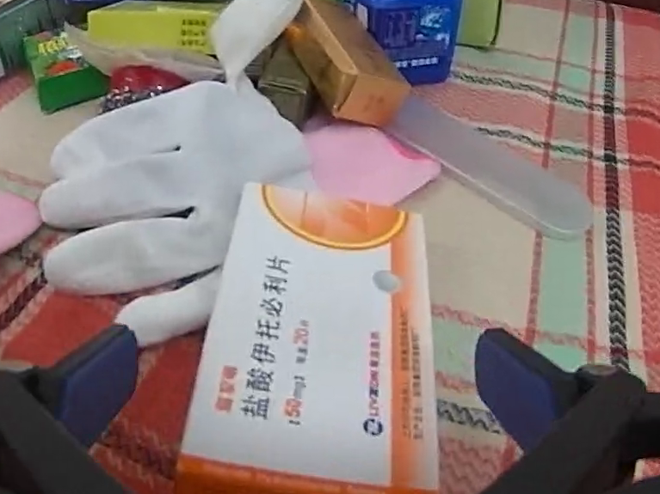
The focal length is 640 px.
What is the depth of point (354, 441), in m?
0.15
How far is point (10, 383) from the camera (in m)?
0.08
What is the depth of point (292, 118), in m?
0.29
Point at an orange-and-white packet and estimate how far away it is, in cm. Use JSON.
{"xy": [313, 396], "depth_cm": 16.3}
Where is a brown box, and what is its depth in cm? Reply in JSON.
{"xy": [356, 82], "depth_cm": 27.7}
